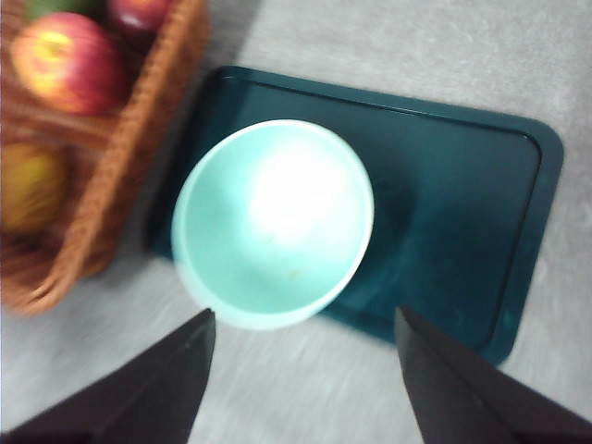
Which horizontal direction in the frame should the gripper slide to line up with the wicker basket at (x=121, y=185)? Left
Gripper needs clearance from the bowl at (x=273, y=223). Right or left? Right
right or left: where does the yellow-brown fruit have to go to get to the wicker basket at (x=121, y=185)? Right
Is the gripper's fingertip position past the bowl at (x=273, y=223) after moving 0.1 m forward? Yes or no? No
